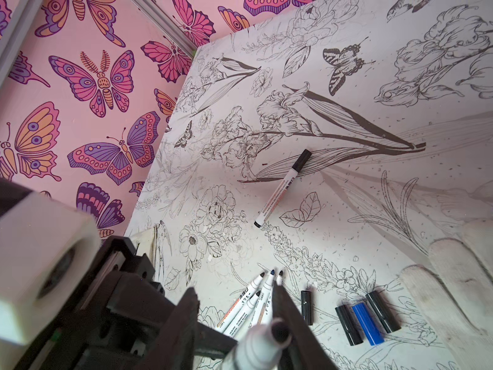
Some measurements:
Q: Quick one: is the blue cap at (373, 334) leftward of the tool tip?
A: no
Q: How far the fingers are from the white glove?
A: around 22.6 cm
Q: Compute the lateral displacement of the black pen cap at (381, 310) from the center of the fingertips.
A: right by 14.9 cm
Q: I need the approach-axis distance from the fingertips to the black pen cap at (381, 310).
A: around 7.3 cm
